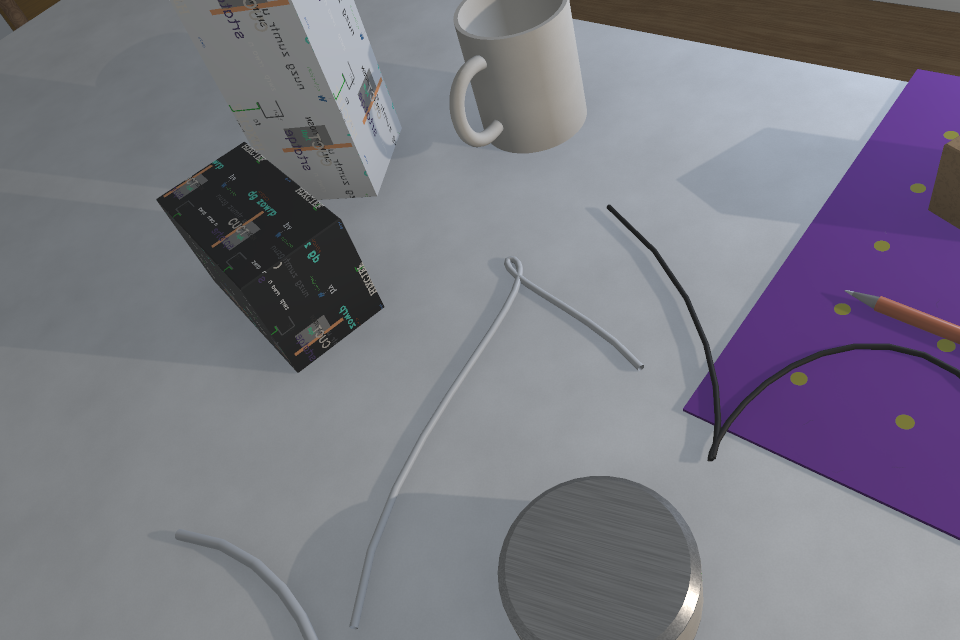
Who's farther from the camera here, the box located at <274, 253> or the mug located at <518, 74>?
the mug

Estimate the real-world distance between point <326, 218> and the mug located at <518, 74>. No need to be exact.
166 mm

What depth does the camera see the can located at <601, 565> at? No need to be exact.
335 mm

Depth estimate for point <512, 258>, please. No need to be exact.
504 mm

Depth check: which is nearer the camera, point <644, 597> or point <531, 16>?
point <644, 597>

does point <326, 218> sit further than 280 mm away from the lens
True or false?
true

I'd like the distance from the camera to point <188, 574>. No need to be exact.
419 mm

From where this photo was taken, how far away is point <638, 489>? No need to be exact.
352 mm

